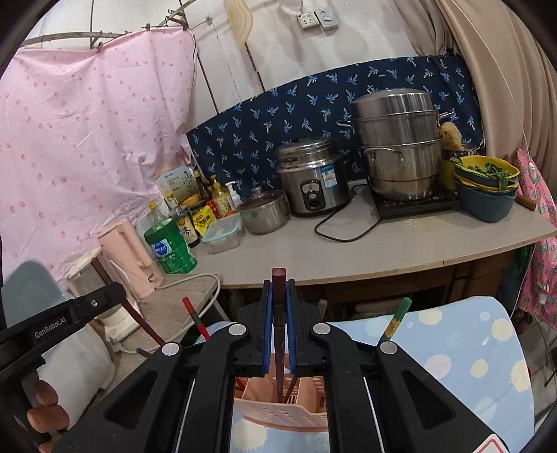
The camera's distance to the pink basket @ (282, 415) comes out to 18.1 cm.
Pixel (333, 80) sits 71.7 cm from the camera.
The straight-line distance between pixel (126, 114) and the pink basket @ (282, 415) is 111.7 cm.
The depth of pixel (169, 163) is 95.4 cm.
